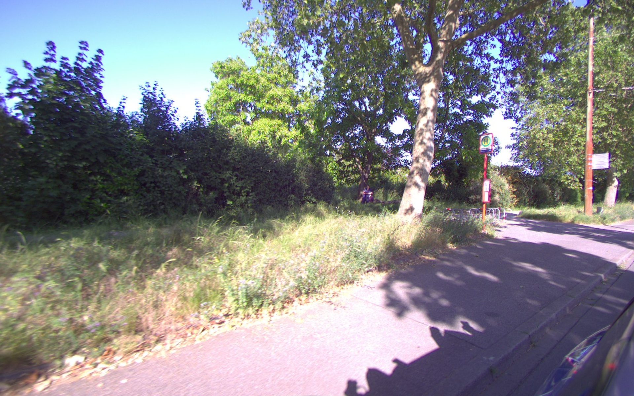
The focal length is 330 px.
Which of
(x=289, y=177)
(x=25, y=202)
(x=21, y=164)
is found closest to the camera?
(x=25, y=202)

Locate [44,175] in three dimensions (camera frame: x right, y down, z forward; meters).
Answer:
(-6.52, -0.43, 7.95)

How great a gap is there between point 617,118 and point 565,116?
6.17 metres

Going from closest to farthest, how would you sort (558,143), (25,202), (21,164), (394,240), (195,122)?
(394,240) → (25,202) → (21,164) → (195,122) → (558,143)

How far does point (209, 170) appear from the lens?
32.5 feet

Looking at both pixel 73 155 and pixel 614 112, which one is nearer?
pixel 73 155

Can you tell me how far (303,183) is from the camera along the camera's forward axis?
12.4m

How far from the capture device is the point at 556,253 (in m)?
7.71

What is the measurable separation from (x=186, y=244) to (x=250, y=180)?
18.9 feet

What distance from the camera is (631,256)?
8.11 meters

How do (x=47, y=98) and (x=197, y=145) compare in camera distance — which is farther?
(x=197, y=145)

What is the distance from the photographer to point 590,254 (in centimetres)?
776

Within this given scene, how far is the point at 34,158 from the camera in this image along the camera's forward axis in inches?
306

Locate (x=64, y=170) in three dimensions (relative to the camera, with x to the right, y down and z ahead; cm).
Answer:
(-617, -56, 814)

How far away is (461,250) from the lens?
7677 millimetres

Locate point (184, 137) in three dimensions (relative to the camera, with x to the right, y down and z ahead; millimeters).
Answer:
(-4043, -1744, 10362)

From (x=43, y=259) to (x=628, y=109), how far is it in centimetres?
3150

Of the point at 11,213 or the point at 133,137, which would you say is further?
the point at 133,137

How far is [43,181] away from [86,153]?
3.64 feet

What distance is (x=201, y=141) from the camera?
10400 mm

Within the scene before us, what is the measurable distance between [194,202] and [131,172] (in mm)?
1933

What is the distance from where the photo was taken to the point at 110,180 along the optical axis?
8.88m

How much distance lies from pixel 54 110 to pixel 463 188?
76.2ft
